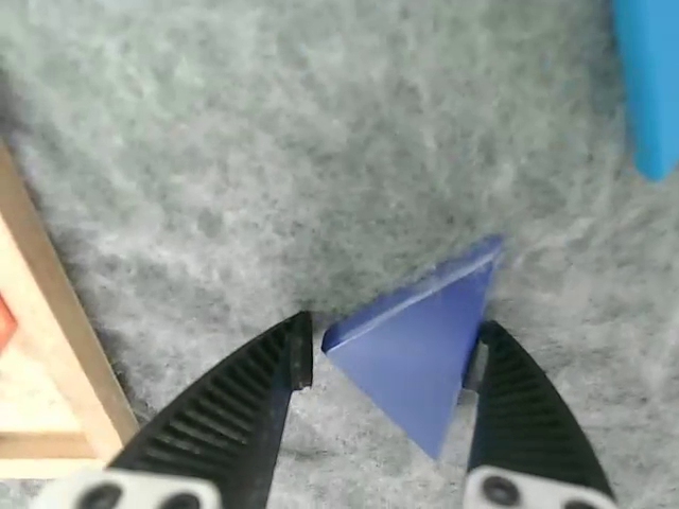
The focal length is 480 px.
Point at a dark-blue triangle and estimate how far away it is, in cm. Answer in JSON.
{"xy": [420, 338], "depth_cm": 11.2}
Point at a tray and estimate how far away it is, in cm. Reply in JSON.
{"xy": [59, 318], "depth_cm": 11.0}
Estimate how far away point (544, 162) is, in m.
0.09
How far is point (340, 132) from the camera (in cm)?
8.8
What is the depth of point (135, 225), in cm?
10.6
